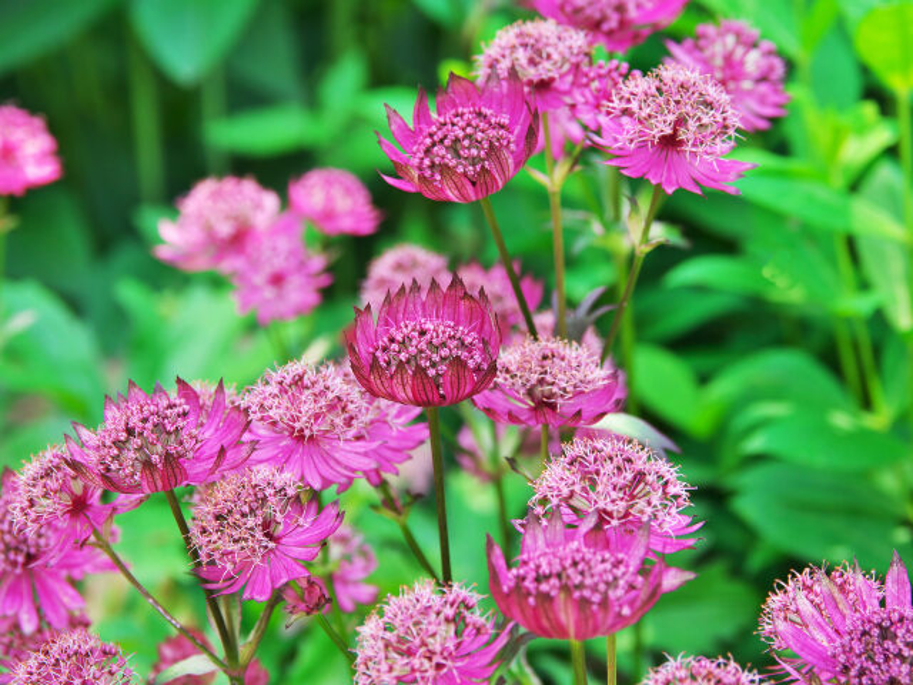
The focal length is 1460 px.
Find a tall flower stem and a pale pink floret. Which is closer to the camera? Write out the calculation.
Tall flower stem: pixel (440, 493), depth ≈ 23.8 cm
Pale pink floret: pixel (579, 578), depth ≈ 20.5 cm
Comparison: 20.5 < 23.8
Closer to the camera: pale pink floret
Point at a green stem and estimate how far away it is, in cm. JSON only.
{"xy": [508, 264], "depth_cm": 25.9}
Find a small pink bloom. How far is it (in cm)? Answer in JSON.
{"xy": [334, 203], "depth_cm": 43.3}
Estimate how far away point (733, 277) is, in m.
0.406
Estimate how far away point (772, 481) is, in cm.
41.8
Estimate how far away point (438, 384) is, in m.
0.231
